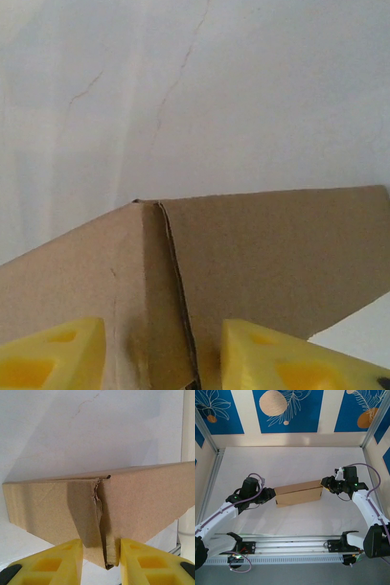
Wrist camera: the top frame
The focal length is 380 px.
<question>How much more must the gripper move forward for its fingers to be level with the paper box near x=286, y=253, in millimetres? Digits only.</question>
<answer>39</answer>
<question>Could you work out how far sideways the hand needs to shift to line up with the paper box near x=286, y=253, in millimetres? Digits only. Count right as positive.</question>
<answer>42</answer>
